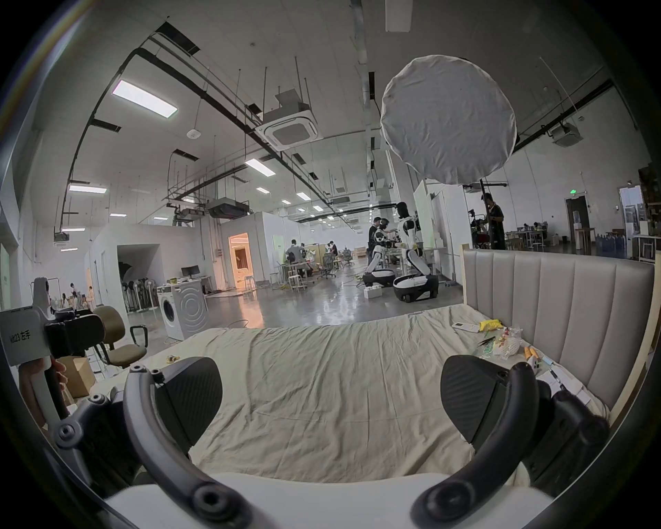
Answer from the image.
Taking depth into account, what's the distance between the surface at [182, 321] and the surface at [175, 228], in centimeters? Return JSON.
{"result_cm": 623}
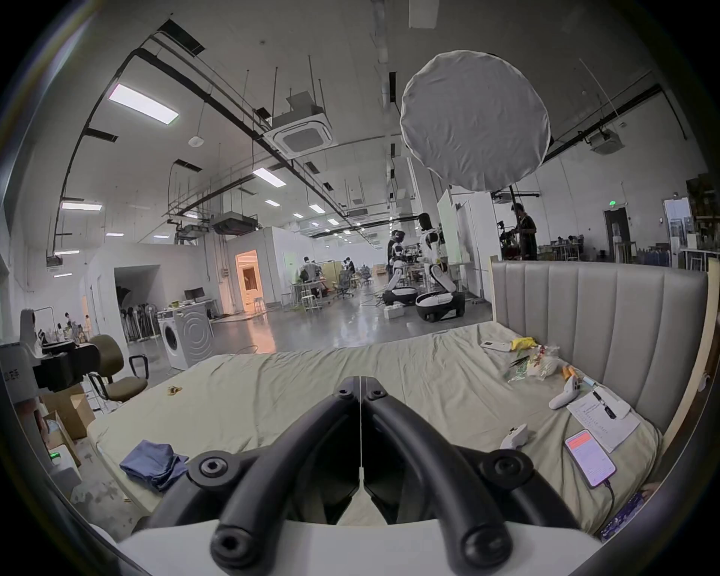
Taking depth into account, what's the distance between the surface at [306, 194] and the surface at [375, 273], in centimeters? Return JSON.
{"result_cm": 410}
